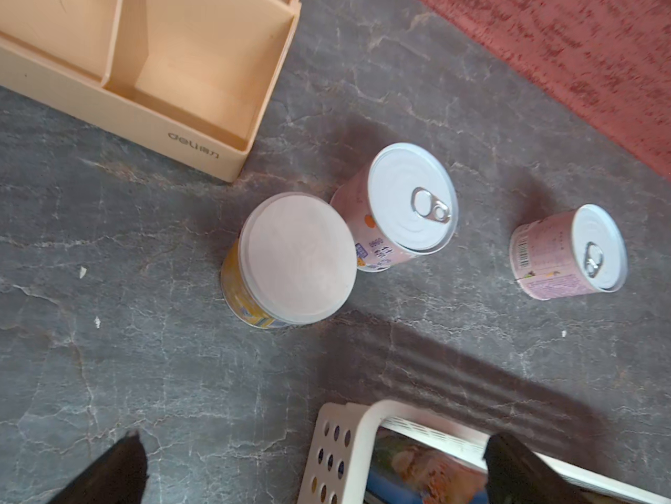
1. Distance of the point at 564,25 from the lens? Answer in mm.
~424 mm
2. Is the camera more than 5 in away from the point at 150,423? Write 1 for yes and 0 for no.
1
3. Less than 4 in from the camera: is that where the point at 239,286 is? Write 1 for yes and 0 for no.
0
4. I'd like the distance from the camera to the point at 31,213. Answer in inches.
~7.7 in
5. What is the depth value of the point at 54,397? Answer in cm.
~18.3 cm
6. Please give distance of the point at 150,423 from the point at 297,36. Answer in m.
~0.302 m
